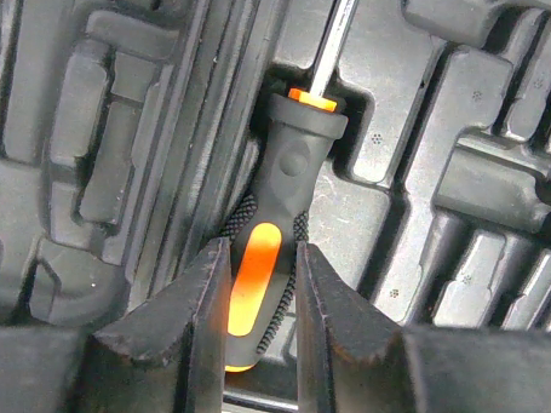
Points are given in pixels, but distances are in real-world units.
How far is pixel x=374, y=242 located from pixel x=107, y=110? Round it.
10 cm
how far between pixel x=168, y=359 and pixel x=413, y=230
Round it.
12 cm
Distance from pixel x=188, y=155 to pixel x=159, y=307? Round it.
6 cm
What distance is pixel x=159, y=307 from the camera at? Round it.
9 cm
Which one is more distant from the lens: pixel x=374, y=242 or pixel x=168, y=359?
Pixel x=374, y=242
